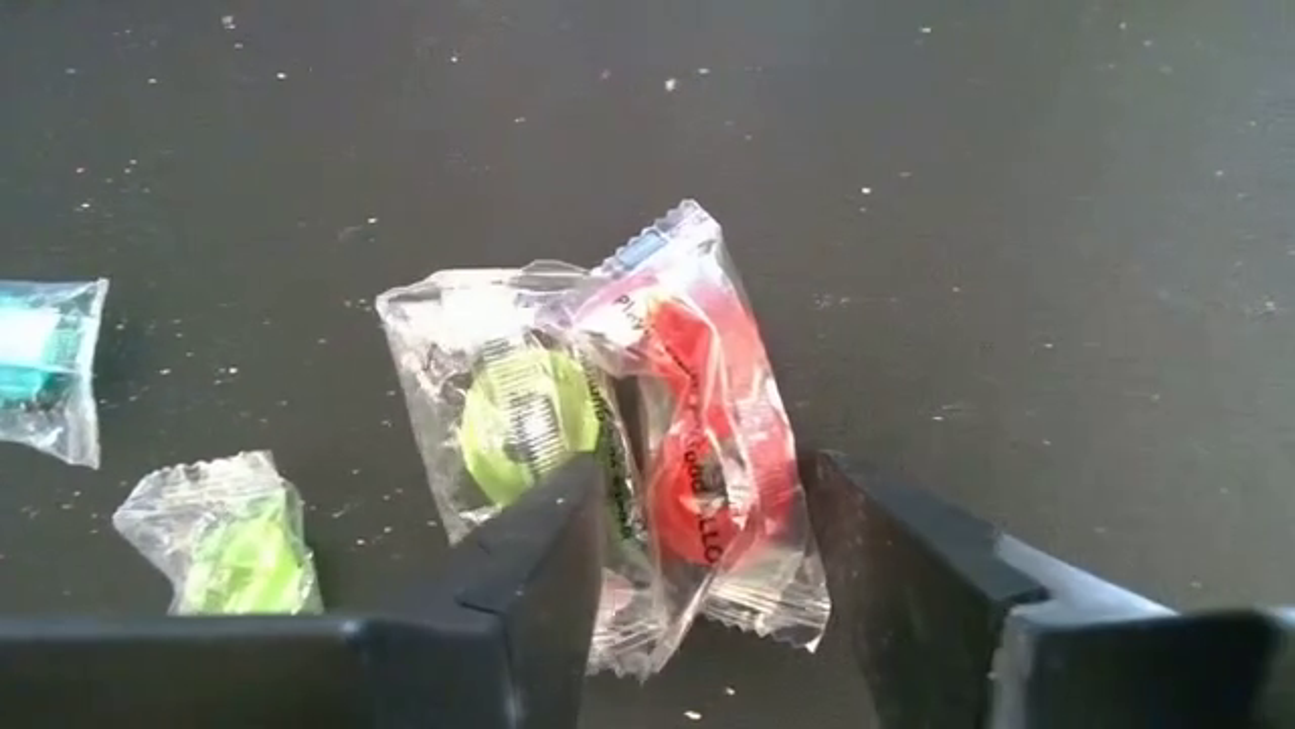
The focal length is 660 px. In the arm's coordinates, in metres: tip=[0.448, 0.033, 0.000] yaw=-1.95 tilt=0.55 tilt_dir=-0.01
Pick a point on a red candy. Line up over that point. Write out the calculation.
Red candy: at (707, 438)
Where the gripper would land: (723, 476)
Offset right in the image ≈ -0.001 m
Offset up in the image ≈ 0.006 m
Image right, in the arm's axes = (cos(yaw), sin(yaw)) = (cos(-1.95), sin(-1.95)) = (-0.370, -0.929)
Image up, in the arm's axes = (-sin(yaw), cos(yaw)) = (0.929, -0.370)
Move = offset right × image right + offset up × image up = -0.001 × (-0.370, -0.929) + 0.006 × (0.929, -0.370) = (0.006, -0.001) m
Target = tip + move = (0.448, 0.033) + (0.006, -0.001) = (0.454, 0.032) m
Distance to move = √(0.006² + (-0.001)²) = 0.006 m
Already lined up (within 0.02 m)? 0.006 < 0.02, so yes
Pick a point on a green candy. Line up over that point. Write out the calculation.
Green candy: at (523, 424)
Where the gripper would land: (723, 476)
Offset right in the image ≈ -0.030 m
Offset up in the image ≈ 0.008 m
Image right, in the arm's axes = (cos(yaw), sin(yaw)) = (cos(-1.95), sin(-1.95)) = (-0.370, -0.929)
Image up, in the arm's axes = (-sin(yaw), cos(yaw)) = (0.929, -0.370)
Move = offset right × image right + offset up × image up = -0.030 × (-0.370, -0.929) + 0.008 × (0.929, -0.370) = (0.019, 0.025) m
Target = tip + move = (0.448, 0.033) + (0.019, 0.025) = (0.467, 0.058) m
Distance to move = √(0.019² + 0.025²) = 0.031 m
Already lined up (within 0.02 m)? 0.031 ≥ 0.02, so no
